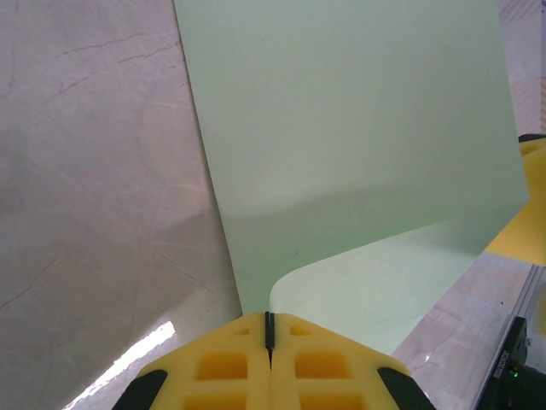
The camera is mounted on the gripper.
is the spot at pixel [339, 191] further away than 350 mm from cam no
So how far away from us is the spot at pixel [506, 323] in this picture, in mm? About 410 mm.
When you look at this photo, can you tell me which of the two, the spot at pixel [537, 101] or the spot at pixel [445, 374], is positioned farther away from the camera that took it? The spot at pixel [537, 101], it's more distant.
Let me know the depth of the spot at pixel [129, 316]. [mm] Approximately 93 mm.
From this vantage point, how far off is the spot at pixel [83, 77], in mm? 81 mm.
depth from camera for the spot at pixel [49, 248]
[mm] 79 mm from the camera.
